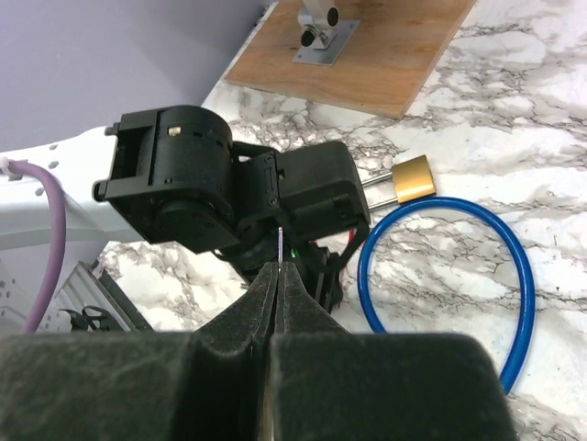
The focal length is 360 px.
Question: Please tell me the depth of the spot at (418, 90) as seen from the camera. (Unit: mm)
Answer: 511 millimeters

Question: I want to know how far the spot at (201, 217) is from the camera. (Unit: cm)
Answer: 21.0 centimeters

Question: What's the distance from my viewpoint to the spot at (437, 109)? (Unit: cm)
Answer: 48.4 centimeters

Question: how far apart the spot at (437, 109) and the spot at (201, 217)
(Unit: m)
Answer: 0.398 meters

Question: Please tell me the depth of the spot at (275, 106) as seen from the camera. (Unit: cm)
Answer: 66.8 centimeters

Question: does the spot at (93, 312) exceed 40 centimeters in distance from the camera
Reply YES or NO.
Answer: YES

